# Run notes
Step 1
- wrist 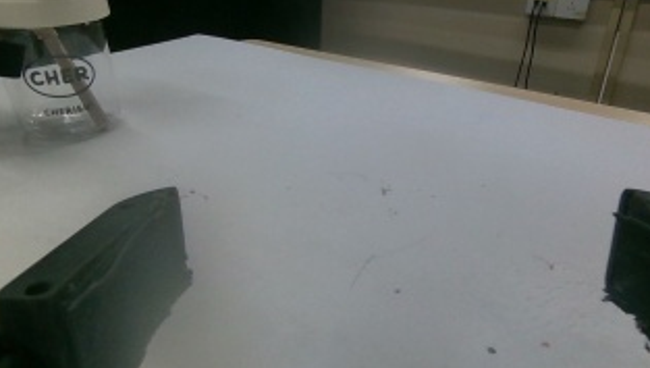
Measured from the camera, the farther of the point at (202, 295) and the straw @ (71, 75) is the straw @ (71, 75).
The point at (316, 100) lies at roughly 42.1 cm from the camera.
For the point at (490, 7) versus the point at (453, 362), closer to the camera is the point at (453, 362).
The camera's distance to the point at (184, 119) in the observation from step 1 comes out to 38.7 cm.
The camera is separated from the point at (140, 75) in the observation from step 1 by 50.2 cm.
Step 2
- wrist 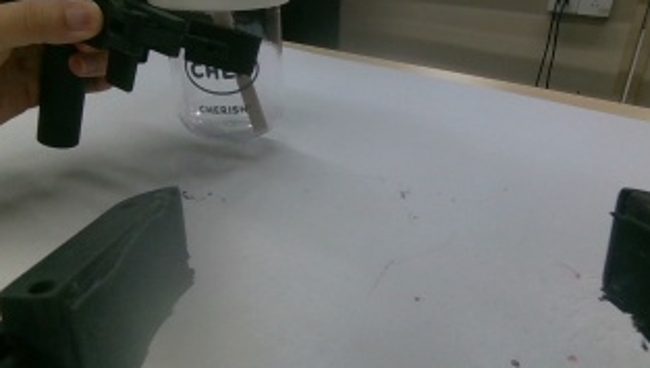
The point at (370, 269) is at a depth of 21.3 cm.
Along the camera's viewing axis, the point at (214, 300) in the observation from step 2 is 20.1 cm out.
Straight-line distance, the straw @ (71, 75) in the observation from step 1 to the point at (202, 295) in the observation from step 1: 21.6 cm.
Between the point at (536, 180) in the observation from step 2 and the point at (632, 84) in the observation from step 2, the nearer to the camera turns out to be the point at (536, 180) in the observation from step 2.
